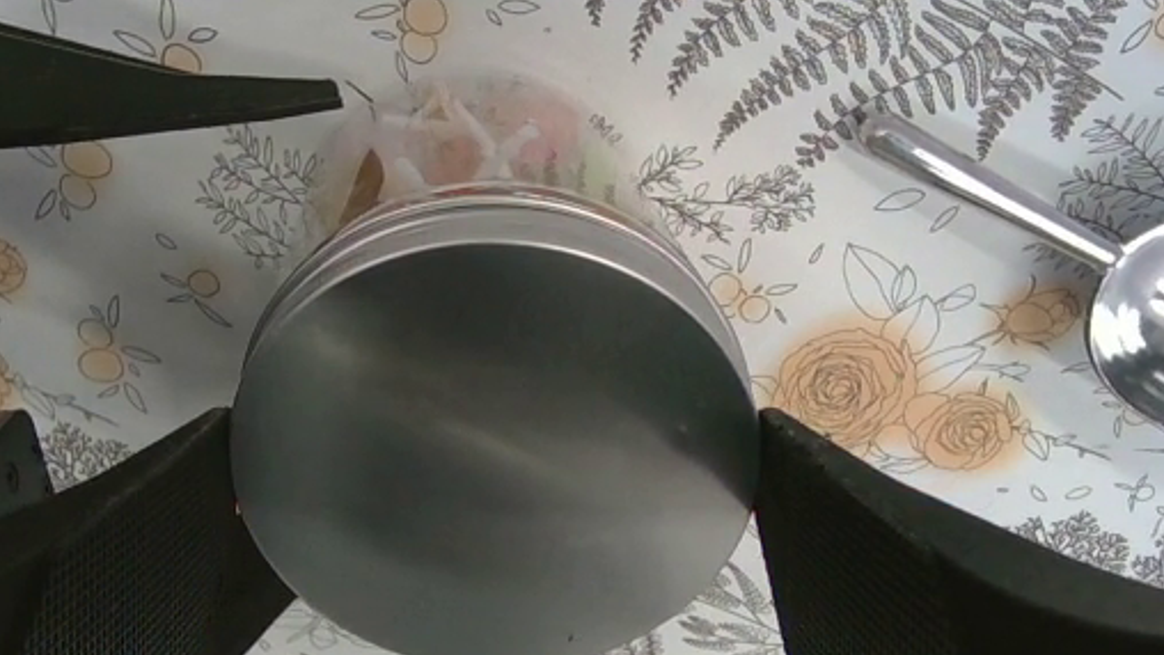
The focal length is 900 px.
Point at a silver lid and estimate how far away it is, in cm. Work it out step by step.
Position in the image: (496, 443)
Edge pixels: (234, 474), (747, 389)
Size in pixels = √((747 - 234)² + (474 - 389)²) = 520 px
Physical size ≈ 7.9 cm
Depth = focal length × physical size / size in pixels = 900 × 7.9 / 520 = 13.7 cm
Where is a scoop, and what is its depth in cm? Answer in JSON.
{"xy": [1162, 314], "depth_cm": 21.6}
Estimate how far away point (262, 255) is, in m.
0.239
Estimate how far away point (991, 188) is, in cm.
21.4
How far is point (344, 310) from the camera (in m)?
0.126
